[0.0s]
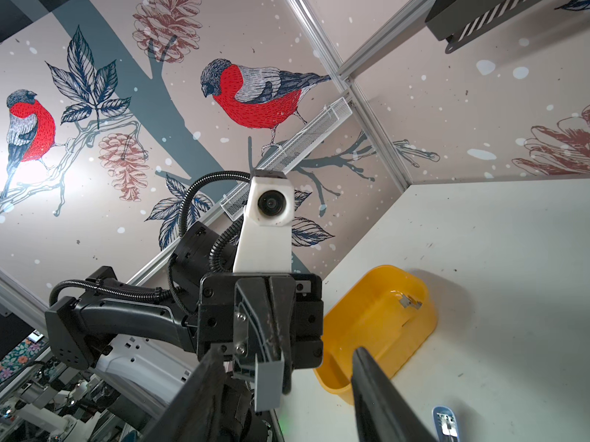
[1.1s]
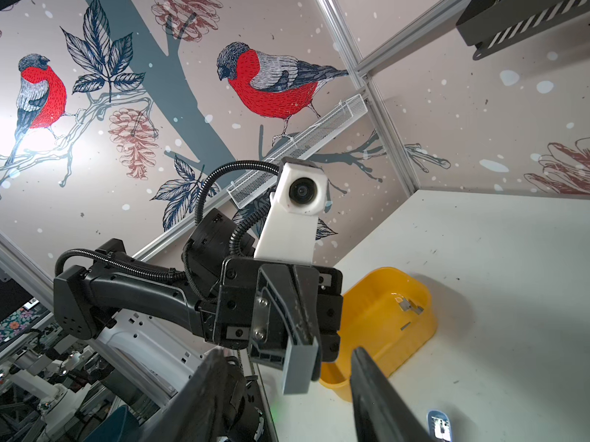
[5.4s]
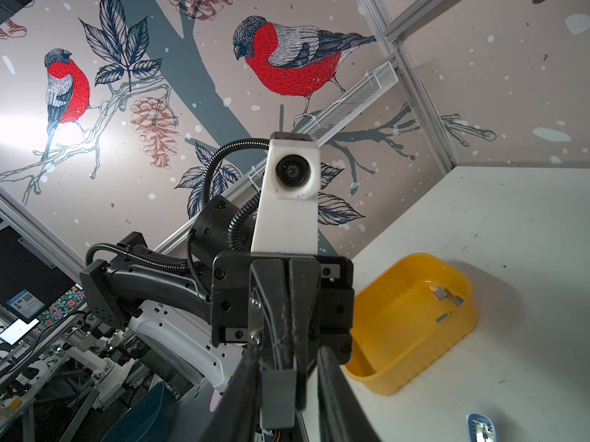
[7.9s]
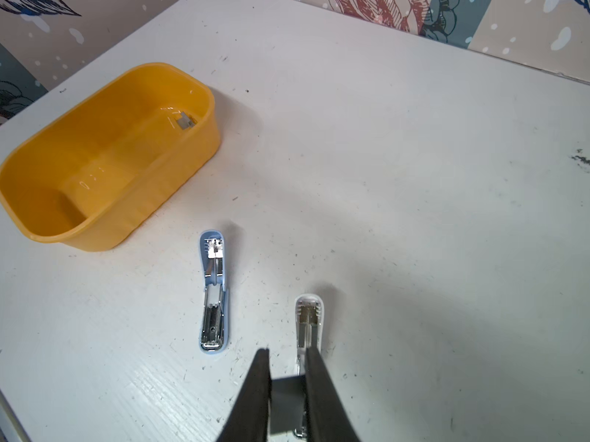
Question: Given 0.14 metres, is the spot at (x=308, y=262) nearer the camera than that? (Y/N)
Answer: N

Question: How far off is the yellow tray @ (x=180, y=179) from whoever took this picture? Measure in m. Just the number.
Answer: 0.311

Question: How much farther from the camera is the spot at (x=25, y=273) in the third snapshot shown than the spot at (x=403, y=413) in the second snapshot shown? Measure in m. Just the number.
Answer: 0.592

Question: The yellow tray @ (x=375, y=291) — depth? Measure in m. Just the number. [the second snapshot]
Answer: 0.561

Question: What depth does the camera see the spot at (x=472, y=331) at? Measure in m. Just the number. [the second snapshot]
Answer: 0.416

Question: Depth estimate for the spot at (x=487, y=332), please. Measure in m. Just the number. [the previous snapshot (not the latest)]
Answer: 0.390

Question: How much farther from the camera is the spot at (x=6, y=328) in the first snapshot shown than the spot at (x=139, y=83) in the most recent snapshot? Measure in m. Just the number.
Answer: 0.281

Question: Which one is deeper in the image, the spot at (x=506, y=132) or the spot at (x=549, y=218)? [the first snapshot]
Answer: spot at (x=506, y=132)

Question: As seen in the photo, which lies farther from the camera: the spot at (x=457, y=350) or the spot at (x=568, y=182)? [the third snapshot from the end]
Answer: spot at (x=568, y=182)

